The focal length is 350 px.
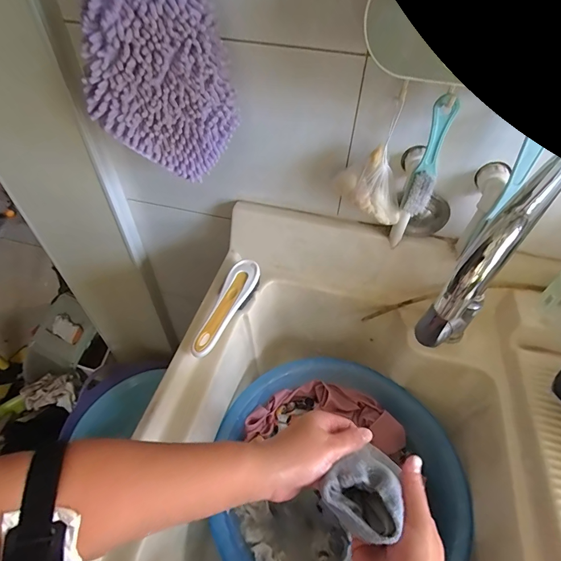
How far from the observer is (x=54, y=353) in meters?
1.219

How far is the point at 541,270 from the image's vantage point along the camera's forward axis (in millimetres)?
553

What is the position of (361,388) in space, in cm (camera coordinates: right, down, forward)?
(14.8, 19.7, 63.7)

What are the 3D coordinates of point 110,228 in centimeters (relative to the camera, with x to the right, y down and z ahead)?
(-38.1, -11.7, 78.3)

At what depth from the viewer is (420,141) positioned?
495 millimetres

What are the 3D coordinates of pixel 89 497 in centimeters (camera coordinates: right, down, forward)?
(-13.9, 15.7, 25.4)

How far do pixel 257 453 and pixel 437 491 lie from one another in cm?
36.9

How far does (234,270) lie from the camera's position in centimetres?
59.7

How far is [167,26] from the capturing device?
38.4 centimetres

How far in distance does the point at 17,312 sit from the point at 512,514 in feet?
5.908

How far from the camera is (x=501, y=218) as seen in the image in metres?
0.254

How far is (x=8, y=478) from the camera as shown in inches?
9.61

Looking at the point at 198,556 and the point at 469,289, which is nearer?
the point at 469,289

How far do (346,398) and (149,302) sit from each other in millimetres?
599

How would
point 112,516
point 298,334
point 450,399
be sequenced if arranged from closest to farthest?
point 112,516 → point 450,399 → point 298,334

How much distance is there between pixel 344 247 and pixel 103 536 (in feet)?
1.632

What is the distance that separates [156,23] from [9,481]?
1.451ft

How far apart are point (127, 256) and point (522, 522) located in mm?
851

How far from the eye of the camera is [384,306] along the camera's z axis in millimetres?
608

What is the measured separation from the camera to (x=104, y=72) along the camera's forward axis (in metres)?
0.395

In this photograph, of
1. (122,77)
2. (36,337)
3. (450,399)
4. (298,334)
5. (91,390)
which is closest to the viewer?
(122,77)

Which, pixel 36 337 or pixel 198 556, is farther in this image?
pixel 36 337

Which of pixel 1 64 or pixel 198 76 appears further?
pixel 1 64
